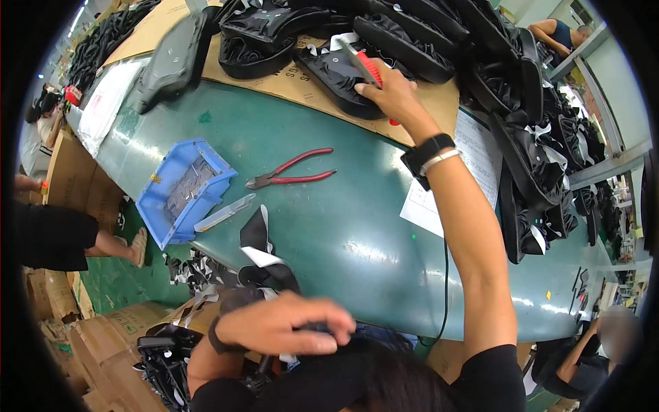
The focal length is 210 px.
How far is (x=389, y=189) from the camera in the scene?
0.36 m

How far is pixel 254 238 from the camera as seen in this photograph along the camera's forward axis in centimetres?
31.5

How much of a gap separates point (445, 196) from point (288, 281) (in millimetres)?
253

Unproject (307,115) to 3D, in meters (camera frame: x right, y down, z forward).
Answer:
(-0.055, -0.161, 0.368)

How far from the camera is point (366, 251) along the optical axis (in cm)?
34.1

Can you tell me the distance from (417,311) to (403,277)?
3.11 inches

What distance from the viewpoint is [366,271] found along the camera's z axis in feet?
1.10

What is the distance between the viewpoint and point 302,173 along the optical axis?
35.2cm

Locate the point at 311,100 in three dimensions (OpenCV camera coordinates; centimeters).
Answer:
(-4.8, -19.3, 36.7)

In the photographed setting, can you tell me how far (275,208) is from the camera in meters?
0.34

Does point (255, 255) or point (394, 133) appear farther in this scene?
point (394, 133)

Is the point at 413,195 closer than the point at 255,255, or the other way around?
the point at 255,255

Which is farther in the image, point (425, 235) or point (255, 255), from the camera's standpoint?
point (425, 235)

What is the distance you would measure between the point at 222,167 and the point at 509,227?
0.56 m

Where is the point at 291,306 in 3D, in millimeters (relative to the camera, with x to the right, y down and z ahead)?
(-43, 99, 181)

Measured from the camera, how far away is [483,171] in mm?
378

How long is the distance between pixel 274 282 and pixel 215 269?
0.67 metres

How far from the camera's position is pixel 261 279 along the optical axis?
305 millimetres

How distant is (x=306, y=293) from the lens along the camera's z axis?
0.33 m

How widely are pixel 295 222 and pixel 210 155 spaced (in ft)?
0.63

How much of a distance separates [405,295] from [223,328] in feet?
0.97
